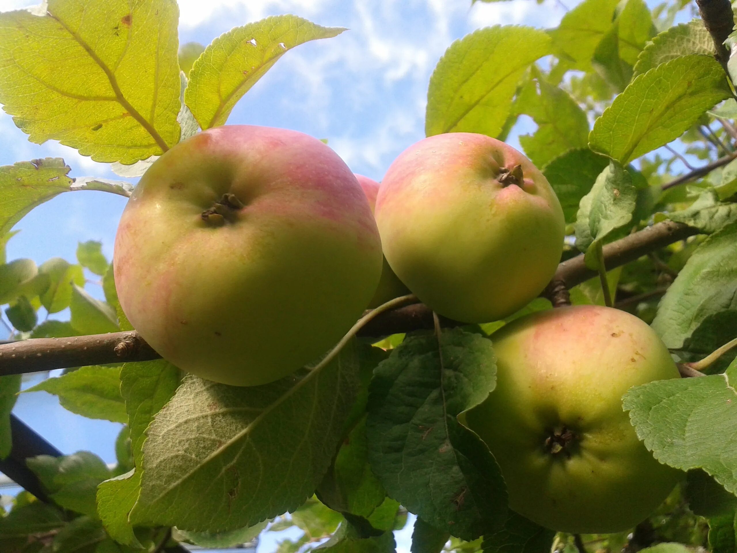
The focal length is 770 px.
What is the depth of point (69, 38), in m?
0.210
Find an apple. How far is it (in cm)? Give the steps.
Pixel: (247, 253)
Edge pixels: (129, 318), (362, 191)
Apparent size = √((362 − 129)² + (318 − 191)²) = 265 px
Physical size ≈ 6.9 cm
Distance from the camera = focal length × physical size ÷ apparent size = 770 × 6.9 ÷ 265 = 20.0 cm
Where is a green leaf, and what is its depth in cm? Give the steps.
Pixel: (243, 447)
Edge pixels: (130, 513), (356, 387)
Apparent size = √((356 − 130)² + (513 − 387)²) = 259 px
Physical size ≈ 7.6 cm
Distance from the camera = focal length × physical size ÷ apparent size = 770 × 7.6 ÷ 259 = 22.6 cm
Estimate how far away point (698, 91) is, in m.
0.253
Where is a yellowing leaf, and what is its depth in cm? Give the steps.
Pixel: (243, 62)
Edge pixels: (187, 105), (307, 20)
Apparent size = √((307 − 187)² + (105 − 20)²) = 147 px
Physical size ≈ 4.4 cm
Distance from the camera = focal length × physical size ÷ apparent size = 770 × 4.4 ÷ 147 = 23.0 cm
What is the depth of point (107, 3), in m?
0.207
